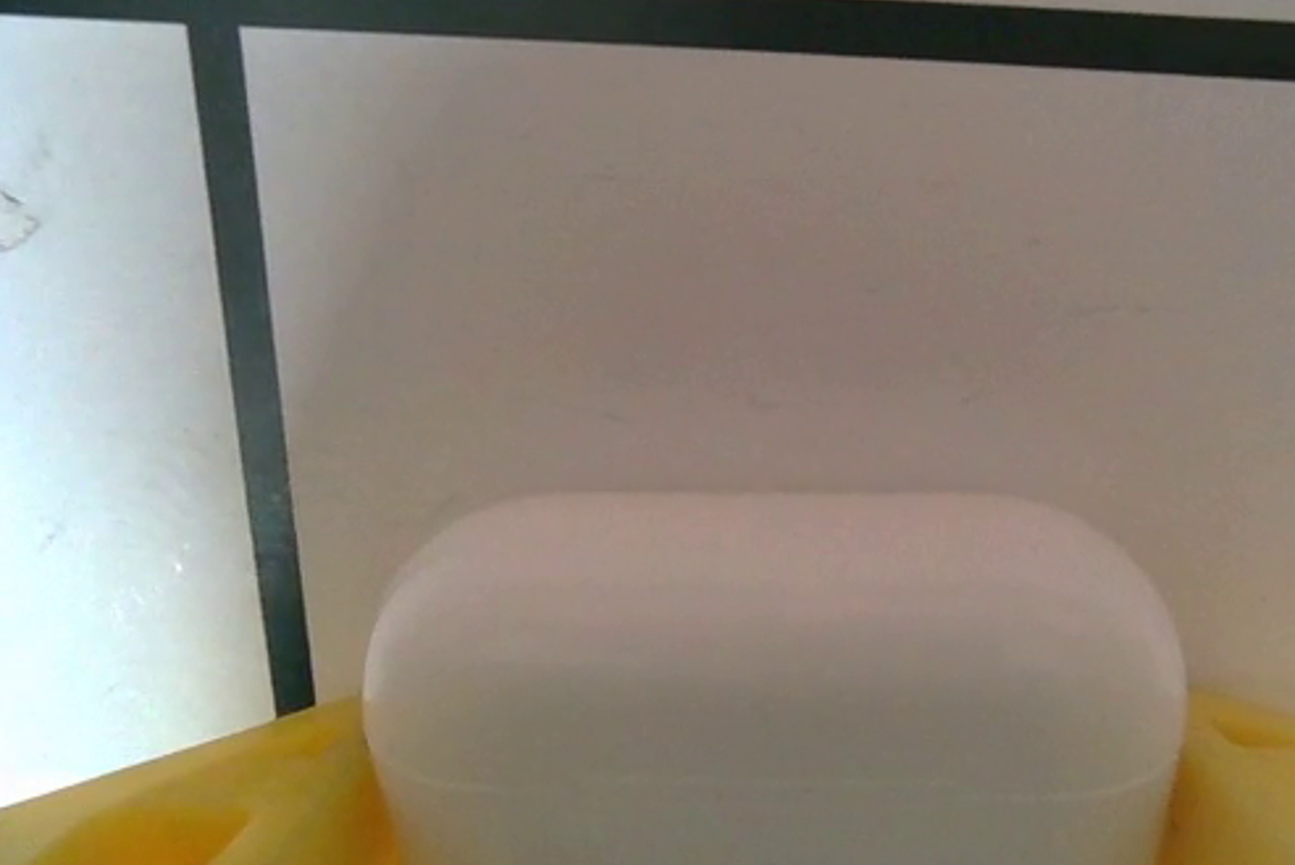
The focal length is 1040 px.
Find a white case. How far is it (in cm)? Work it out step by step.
Location: (773, 690)
Opposite edges: (366, 734), (1183, 734)
Apparent size = 1183 - 366 = 817 px
True size ≈ 5.8 cm
Depth = focal length × true size / apparent size = 1040 × 5.8 / 817 = 7.4 cm
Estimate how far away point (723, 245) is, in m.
0.08
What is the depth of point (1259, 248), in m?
0.08
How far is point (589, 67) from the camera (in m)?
0.07
